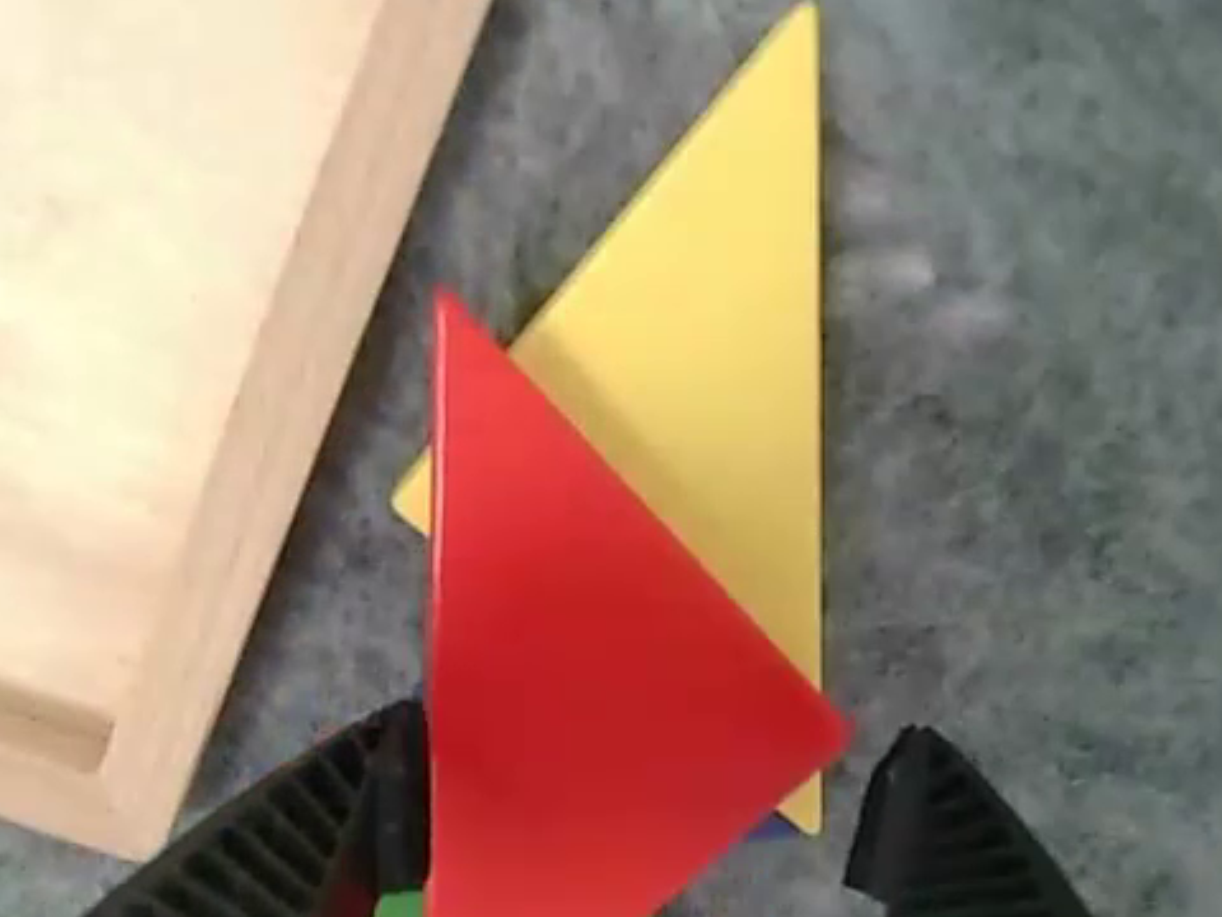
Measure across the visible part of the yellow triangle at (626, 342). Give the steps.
Actual size ≈ 3.5 cm
Opposite edges: (515, 343), (818, 342)
Size in pixels = sqrt((818 - 515)^2 + (343 - 342)^2) = 303 px
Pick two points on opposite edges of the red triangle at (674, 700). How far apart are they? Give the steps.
Actual size ≈ 4.6 cm
Opposite edges: (428, 697), (825, 703)
Size in pixels = sqrt((825 - 428)^2 + (703 - 697)^2) = 397 px
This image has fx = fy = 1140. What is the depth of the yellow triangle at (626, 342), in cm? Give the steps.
Distance from the camera = focal length * actual size / size in pixels = 1140 * 3.5 / 303 = 13.2 cm
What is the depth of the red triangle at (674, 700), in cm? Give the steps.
Distance from the camera = focal length * actual size / size in pixels = 1140 * 4.6 / 397 = 13.2 cm
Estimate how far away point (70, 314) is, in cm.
13.4
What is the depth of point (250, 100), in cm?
12.9
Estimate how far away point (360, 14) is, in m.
0.13
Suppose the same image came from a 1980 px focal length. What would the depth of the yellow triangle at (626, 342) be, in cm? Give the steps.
Distance from the camera = focal length * actual size / size in pixels = 1980 * 3.5 / 303 = 22.9 cm
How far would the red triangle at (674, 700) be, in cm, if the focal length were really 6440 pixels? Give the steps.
Distance from the camera = focal length * actual size / size in pixels = 6440 * 4.6 / 397 = 74.6 cm
